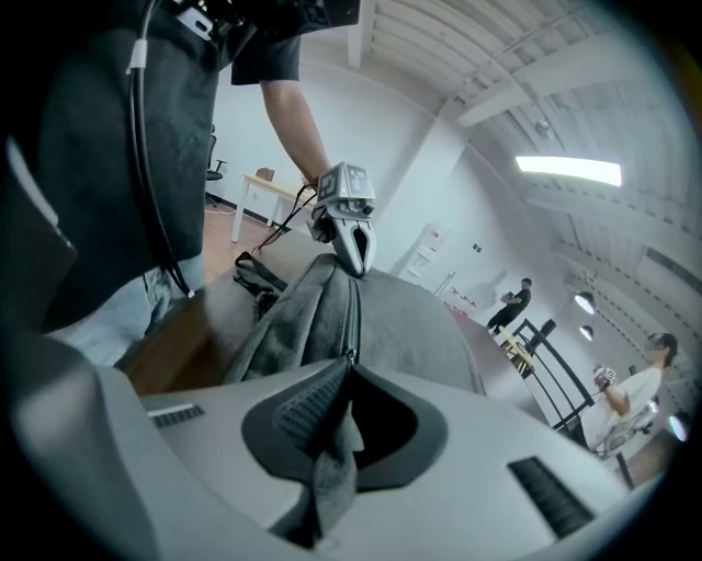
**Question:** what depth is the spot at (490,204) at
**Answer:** The spot at (490,204) has a depth from the camera of 209 cm.

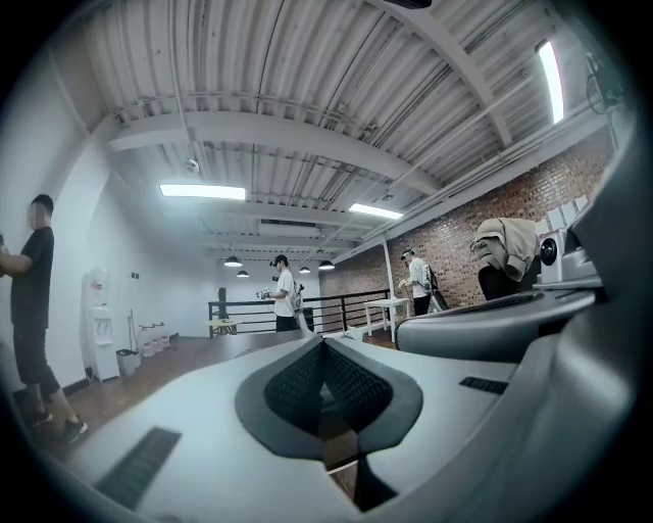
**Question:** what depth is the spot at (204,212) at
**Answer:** The spot at (204,212) has a depth from the camera of 251 cm.

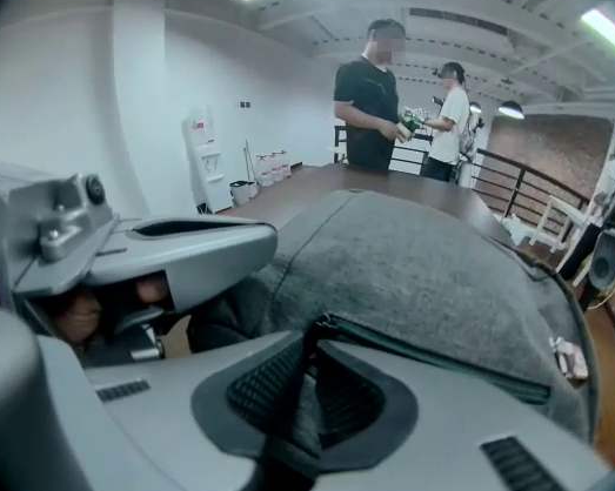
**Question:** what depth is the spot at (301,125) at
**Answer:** The spot at (301,125) has a depth from the camera of 338 cm.

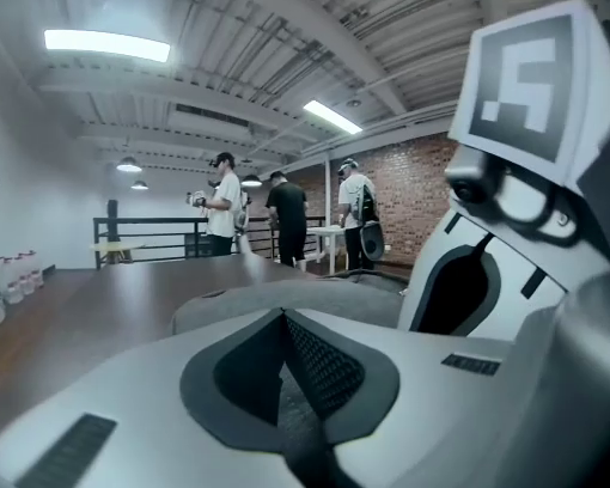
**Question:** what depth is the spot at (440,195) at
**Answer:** The spot at (440,195) has a depth from the camera of 268 cm.

